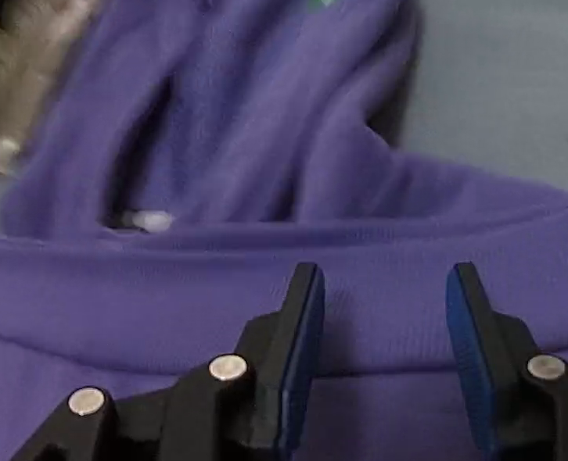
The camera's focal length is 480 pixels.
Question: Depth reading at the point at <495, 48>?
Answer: 7.7 inches

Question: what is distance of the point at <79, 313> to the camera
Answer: 6.8 inches

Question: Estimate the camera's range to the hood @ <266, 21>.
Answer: 9.7 inches

